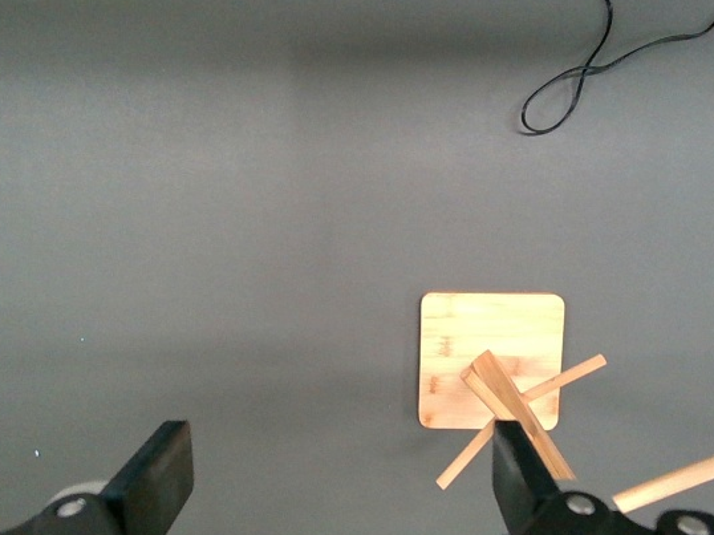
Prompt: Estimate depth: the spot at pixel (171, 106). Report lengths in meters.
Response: 0.577 m

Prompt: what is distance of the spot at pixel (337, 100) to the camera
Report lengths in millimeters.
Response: 567 mm

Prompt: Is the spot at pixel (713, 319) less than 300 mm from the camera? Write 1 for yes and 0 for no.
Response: 0

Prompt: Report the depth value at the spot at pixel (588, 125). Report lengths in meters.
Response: 0.555 m

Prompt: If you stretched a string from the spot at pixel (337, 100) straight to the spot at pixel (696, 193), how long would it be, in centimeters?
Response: 41.2 cm

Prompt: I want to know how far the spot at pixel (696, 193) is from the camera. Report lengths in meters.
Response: 0.558 m

